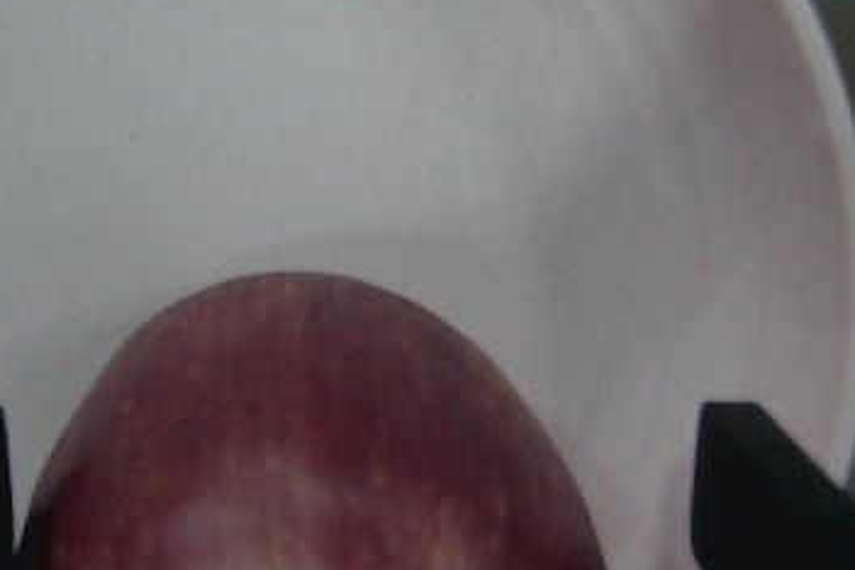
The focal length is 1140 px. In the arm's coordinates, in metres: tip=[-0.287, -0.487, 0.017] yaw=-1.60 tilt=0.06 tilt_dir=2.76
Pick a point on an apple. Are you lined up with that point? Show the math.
Apple: at (308, 532)
Spot straight below the gripper: (348, 438)
Error right in the picture ≈ -0.005 m
Error up in the picture ≈ 0.011 m, after correcting for the viewing angle (in raw pixels, the point is below the landing spot)
Picture right, in the arm's axes = (cos(yaw), sin(yaw)) = (cos(-1.60), sin(-1.60)) = (-0.029, -1.000)
Picture up, in the arm's axes = (-sin(yaw), cos(yaw)) = (1.000, -0.029)
Move = error right × picture right + error up × picture up = -0.005 × (-0.029, -1.000) + 0.011 × (1.000, -0.029) = (0.011, 0.005) m
Goal = tip + move = (-0.287, -0.487) + (0.011, 0.005) = (-0.276, -0.482) m
Length of the move = √(0.011² + 0.005²) = 0.012 m
Lined up (within 0.02 m)? 0.012 < 0.02, so yes
